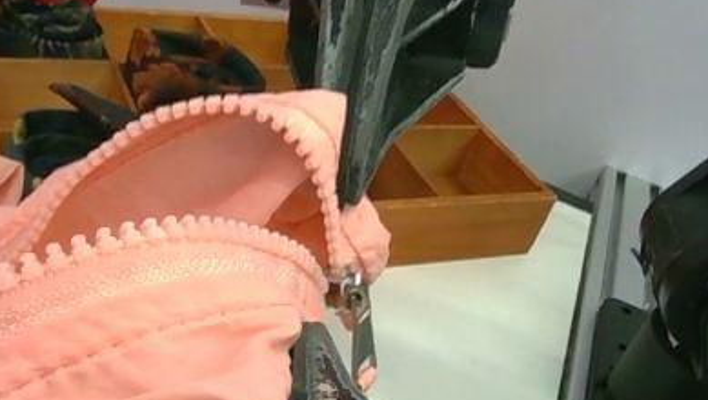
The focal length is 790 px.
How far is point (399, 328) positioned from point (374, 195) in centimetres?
12.2

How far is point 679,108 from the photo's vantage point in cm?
66.2

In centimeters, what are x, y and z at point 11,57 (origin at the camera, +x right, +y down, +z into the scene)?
(-22.1, -9.2, 49.8)

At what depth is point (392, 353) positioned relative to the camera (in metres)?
0.432

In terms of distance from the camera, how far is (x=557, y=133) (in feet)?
2.292

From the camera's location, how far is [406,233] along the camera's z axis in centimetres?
48.7

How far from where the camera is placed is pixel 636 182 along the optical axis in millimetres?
691

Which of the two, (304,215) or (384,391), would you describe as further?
(384,391)

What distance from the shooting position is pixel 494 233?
0.524m

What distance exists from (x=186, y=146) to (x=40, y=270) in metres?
0.054

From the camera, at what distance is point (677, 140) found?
0.674 m

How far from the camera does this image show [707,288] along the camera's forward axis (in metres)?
0.351

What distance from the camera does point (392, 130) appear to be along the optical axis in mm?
192

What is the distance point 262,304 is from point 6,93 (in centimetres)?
41.2

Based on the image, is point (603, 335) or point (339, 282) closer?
point (339, 282)

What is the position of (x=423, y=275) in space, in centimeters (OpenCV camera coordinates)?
(4.3, 4.8, 50.0)

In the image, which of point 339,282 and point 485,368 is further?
point 485,368

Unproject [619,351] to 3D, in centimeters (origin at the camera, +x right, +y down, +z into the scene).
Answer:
(15.5, 9.0, 46.9)

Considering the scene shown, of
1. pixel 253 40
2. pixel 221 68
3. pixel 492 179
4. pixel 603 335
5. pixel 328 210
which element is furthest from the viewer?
pixel 253 40

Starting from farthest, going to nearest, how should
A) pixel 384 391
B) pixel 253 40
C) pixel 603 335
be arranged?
pixel 253 40
pixel 603 335
pixel 384 391

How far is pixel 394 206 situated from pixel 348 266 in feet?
0.999

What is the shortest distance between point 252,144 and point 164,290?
0.051m

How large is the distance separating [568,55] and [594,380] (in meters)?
0.316
